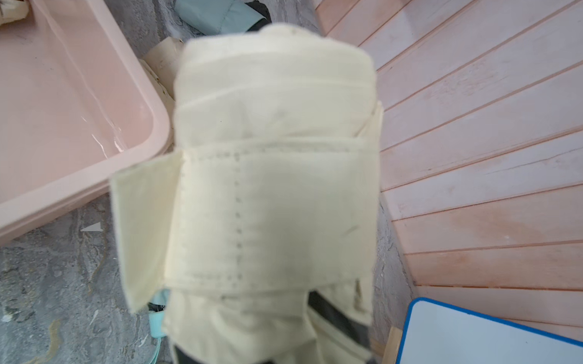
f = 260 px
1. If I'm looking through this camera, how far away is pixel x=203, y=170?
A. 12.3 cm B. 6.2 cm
B. 6.2 cm
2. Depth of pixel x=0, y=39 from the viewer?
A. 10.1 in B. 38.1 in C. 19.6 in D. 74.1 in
A. 10.1 in
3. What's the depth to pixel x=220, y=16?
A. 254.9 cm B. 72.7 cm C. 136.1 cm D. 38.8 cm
D. 38.8 cm
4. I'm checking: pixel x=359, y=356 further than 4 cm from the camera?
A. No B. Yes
B. Yes
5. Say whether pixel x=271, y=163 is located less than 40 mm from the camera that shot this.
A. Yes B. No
B. No
